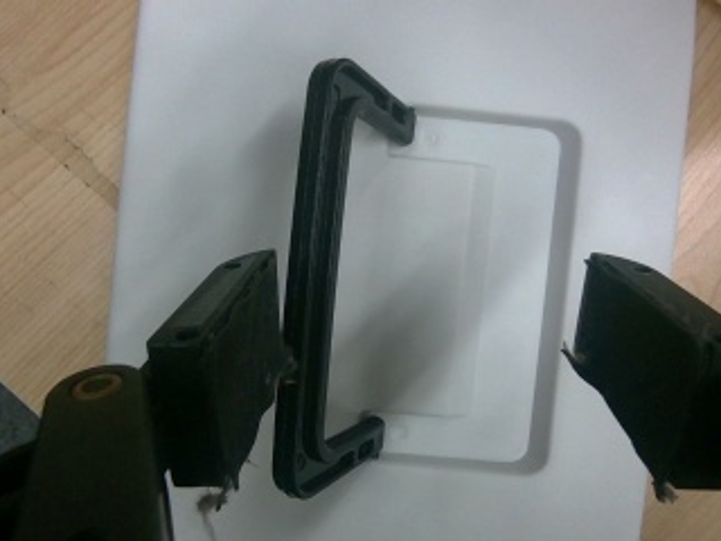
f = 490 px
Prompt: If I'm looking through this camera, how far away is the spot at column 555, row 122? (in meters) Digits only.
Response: 0.153

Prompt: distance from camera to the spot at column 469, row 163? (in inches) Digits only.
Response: 6.1

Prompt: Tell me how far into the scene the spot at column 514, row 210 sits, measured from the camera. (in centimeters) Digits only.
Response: 15.6

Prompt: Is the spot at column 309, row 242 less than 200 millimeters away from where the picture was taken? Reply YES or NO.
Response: YES

